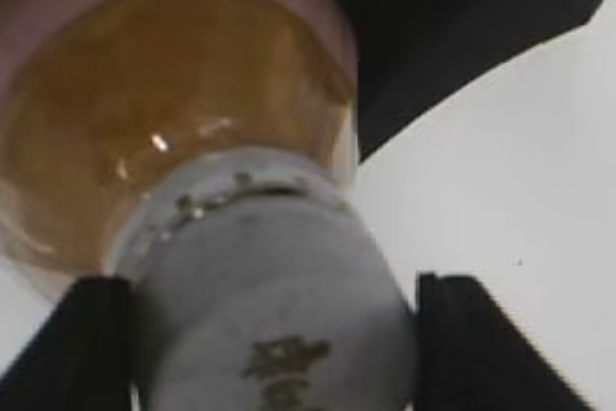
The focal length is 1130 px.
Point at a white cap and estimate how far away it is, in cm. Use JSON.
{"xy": [275, 340], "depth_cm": 10.9}
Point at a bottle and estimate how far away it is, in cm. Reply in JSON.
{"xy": [141, 114], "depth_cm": 13.7}
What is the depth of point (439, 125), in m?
0.382
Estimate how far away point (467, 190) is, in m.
0.396
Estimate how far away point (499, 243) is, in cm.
41.1
